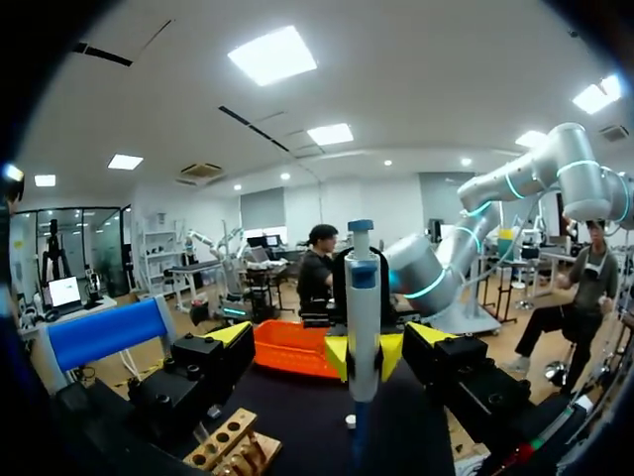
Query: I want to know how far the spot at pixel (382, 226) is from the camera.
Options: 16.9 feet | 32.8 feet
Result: 16.9 feet
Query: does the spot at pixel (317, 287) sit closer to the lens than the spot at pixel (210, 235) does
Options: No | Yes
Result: Yes
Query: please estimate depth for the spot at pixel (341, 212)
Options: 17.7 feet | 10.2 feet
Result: 17.7 feet
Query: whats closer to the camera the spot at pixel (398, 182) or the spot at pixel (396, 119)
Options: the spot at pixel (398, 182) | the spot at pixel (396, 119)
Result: the spot at pixel (396, 119)
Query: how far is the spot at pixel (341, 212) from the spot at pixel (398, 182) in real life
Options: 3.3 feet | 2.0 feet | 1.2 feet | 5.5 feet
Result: 5.5 feet
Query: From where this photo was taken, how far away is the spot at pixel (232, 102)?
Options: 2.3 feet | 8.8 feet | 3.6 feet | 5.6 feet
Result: 5.6 feet
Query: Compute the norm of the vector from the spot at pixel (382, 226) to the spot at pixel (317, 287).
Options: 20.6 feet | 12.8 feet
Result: 12.8 feet
